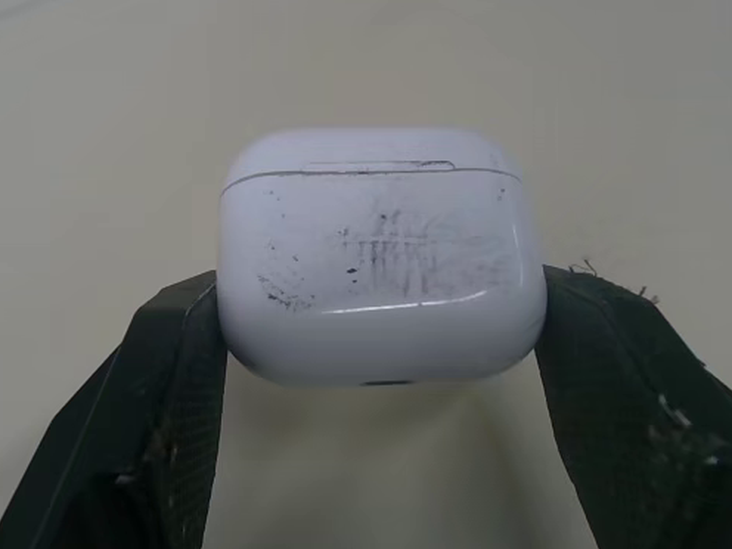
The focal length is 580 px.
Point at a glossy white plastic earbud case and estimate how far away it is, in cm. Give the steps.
Location: (381, 254)
Opposite edges: (220, 256), (539, 256)
Apparent size = 539 - 220 = 319 px
Physical size ~ 4.7 cm
Distance from the camera = focal length * physical size / apparent size = 580 * 4.7 / 319 = 8.5 cm
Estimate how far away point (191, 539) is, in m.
0.070
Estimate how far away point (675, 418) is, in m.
0.061
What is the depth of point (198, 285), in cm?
8.7
